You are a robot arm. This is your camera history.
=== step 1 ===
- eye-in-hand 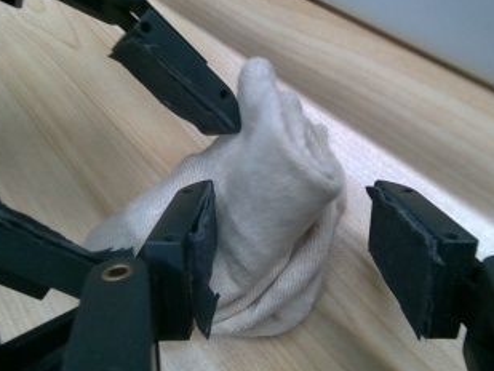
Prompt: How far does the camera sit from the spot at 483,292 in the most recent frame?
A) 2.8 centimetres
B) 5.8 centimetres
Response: B

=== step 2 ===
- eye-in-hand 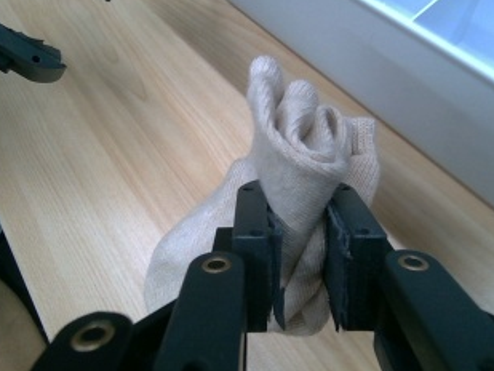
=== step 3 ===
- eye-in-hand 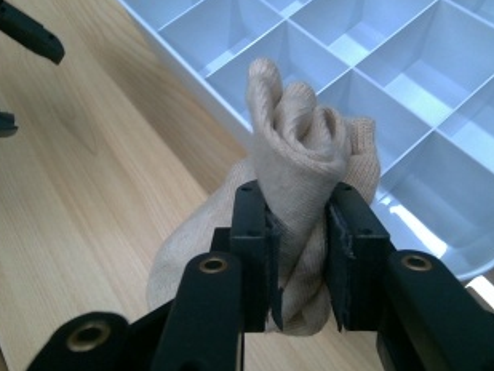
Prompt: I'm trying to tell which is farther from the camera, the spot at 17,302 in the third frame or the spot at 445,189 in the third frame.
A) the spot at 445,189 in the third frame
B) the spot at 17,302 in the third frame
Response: B

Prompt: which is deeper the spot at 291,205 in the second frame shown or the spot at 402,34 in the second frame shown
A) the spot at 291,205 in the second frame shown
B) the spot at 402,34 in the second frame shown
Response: B

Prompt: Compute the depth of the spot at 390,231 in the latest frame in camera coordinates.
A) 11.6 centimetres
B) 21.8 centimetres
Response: B

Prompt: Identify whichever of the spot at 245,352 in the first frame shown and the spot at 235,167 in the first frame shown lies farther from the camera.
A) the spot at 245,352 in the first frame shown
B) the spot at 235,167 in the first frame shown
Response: A

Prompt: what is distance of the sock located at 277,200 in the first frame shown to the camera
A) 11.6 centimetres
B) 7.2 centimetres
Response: B

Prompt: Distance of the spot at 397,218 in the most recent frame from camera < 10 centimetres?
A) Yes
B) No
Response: B

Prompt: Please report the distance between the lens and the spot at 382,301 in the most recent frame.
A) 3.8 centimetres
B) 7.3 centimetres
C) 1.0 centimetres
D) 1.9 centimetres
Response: B

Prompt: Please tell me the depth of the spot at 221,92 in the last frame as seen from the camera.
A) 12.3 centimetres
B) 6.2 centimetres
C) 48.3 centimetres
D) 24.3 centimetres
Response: D

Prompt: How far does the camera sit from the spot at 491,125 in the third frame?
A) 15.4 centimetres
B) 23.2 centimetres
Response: B

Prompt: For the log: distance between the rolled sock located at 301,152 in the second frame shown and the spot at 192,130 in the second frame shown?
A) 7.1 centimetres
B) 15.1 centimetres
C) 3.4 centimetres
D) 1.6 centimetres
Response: B

